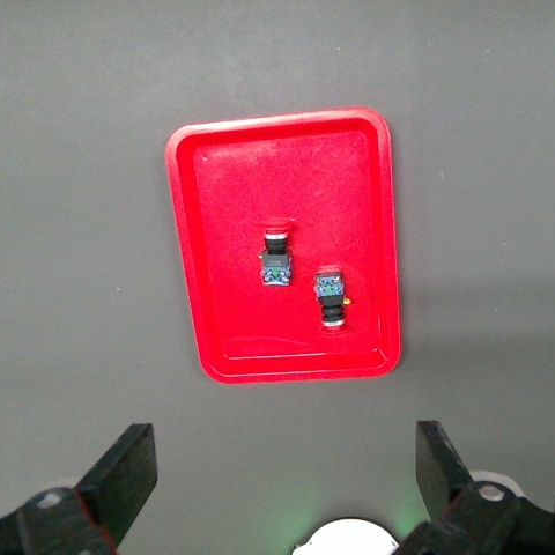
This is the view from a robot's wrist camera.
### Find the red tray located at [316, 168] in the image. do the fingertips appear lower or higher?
lower

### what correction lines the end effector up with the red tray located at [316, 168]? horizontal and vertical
1.0 cm right, then 16.8 cm up

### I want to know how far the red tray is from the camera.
54.8 cm

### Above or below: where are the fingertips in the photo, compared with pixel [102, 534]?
above

